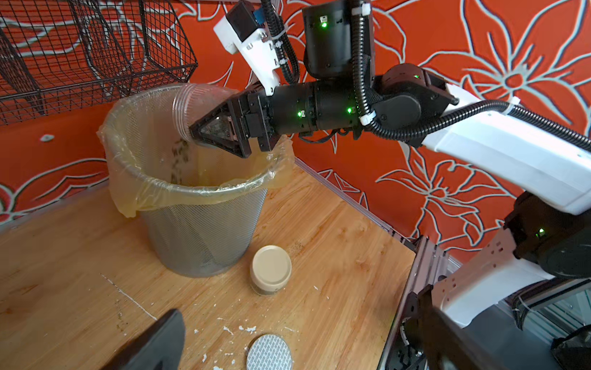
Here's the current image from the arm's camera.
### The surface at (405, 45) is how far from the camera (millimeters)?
575 millimeters.

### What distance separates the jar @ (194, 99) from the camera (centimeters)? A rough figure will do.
It's about 45 centimeters away.

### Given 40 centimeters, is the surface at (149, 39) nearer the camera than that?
no

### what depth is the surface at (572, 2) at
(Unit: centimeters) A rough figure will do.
About 40 centimeters from the camera.

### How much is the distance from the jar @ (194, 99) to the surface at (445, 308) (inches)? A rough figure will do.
It's about 23 inches.

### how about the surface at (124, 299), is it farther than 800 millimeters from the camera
no

